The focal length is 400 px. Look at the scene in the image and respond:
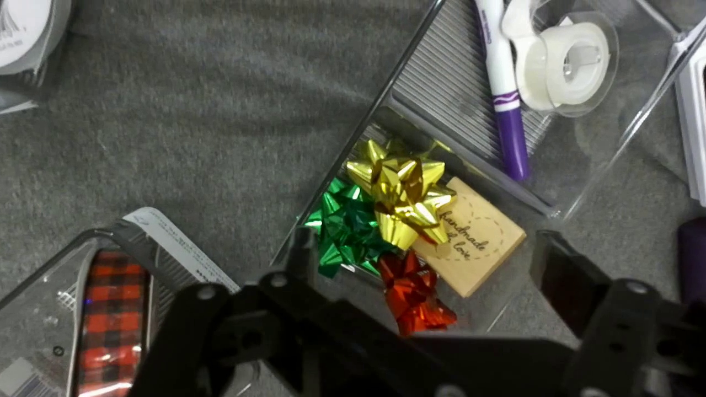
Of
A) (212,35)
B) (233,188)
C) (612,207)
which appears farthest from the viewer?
(612,207)

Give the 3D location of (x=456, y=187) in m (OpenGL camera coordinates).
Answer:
(0.060, 0.008, -0.235)

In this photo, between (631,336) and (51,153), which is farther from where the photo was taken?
(51,153)

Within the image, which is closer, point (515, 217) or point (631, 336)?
point (631, 336)

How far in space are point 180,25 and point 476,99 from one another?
0.172 meters

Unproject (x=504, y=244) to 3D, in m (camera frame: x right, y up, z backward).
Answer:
(0.083, -0.024, -0.220)

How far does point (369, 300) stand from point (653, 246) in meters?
0.210

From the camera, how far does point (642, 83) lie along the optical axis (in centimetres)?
23.7

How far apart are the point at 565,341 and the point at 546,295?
186 mm

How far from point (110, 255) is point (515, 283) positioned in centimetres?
24.5

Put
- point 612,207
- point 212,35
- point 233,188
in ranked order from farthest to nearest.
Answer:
point 612,207 > point 233,188 > point 212,35

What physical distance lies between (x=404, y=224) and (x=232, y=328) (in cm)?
12.2

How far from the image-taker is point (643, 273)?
29.6 cm

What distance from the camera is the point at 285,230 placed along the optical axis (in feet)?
0.844

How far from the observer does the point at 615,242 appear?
0.940 ft

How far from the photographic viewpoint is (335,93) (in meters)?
0.239

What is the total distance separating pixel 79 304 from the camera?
164 millimetres

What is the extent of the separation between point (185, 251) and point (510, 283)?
8.26 inches

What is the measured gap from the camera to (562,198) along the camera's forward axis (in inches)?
9.44

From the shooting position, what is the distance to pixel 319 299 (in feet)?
0.349

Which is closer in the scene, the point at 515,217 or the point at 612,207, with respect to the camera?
the point at 515,217

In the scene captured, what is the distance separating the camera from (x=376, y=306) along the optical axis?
0.887 feet

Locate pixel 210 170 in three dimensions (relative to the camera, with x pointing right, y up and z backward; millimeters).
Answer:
(-84, 18, -241)
